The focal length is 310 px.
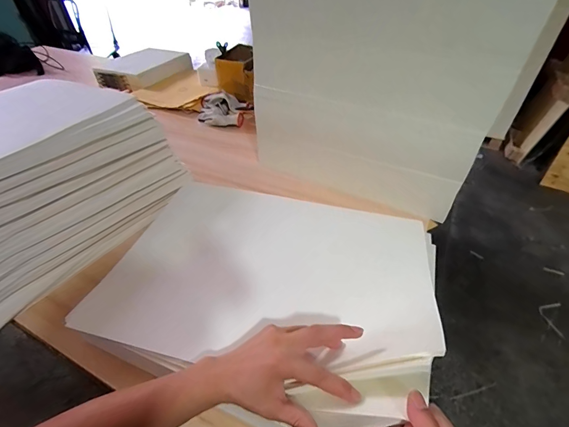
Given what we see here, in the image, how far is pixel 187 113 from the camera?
1.183 metres

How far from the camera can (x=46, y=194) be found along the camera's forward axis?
563mm

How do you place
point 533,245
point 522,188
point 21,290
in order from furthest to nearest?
point 522,188 > point 533,245 > point 21,290

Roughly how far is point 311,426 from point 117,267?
0.405m

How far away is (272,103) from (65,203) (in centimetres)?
51.4

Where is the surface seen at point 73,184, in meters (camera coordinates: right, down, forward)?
(-0.412, -0.056, 0.596)

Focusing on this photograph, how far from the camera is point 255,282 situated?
1.702 feet

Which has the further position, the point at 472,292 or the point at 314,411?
the point at 472,292

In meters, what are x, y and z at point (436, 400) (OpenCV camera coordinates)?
(0.588, 0.723, 1.181)

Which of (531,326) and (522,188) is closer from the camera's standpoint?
(531,326)

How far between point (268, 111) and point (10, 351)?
1.515 meters

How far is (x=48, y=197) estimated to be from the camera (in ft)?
1.861

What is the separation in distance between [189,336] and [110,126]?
0.468 metres

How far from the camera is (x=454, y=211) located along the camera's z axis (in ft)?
6.689

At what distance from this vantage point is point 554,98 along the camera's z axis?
2154 millimetres

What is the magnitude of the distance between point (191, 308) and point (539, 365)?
4.849 ft

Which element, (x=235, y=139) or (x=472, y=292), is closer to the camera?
(x=235, y=139)

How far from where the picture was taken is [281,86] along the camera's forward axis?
751 mm

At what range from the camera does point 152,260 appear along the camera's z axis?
532 mm

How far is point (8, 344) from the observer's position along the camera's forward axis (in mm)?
1334

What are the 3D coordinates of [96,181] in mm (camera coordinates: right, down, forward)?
(-387, -66, 626)

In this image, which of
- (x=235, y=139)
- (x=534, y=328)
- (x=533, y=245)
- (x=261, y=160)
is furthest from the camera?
(x=533, y=245)

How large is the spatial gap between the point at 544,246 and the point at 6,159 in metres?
2.281
